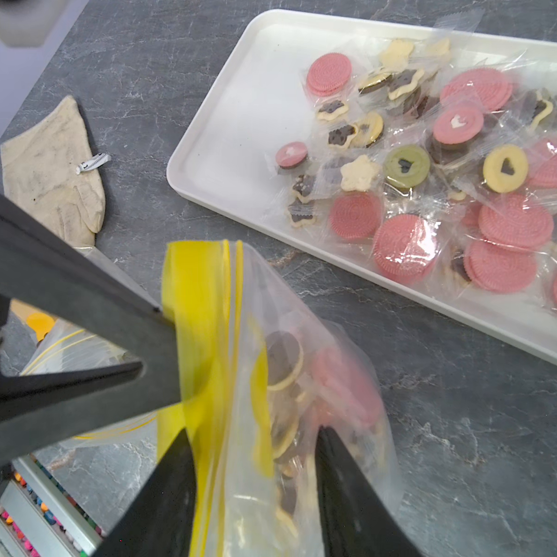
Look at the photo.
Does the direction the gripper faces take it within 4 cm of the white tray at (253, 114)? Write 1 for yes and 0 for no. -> 0
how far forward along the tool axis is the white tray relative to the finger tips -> 31.2 cm
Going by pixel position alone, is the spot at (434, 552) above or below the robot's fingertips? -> below
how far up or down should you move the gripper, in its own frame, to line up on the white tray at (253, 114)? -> 7.8 cm up
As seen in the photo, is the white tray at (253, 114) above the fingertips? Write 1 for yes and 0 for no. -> 1
